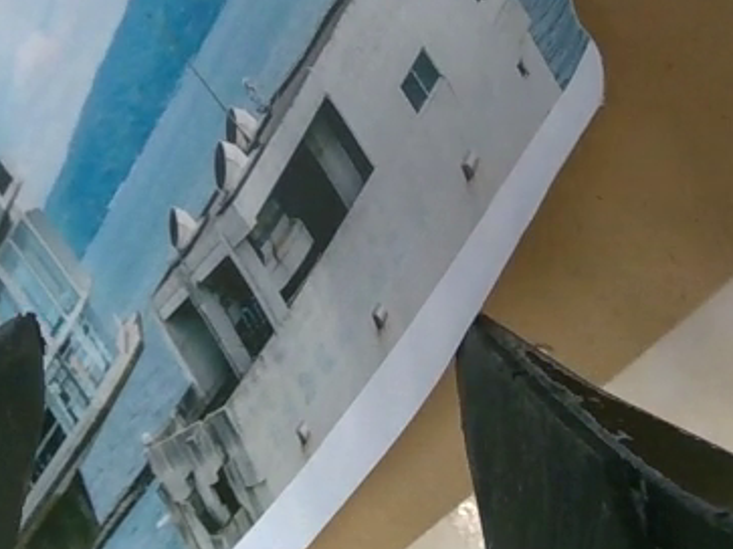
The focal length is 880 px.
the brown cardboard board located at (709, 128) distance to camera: 16.5 centimetres
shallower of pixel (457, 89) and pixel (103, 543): Pixel (457, 89)
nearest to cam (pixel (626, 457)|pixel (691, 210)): Pixel (626, 457)
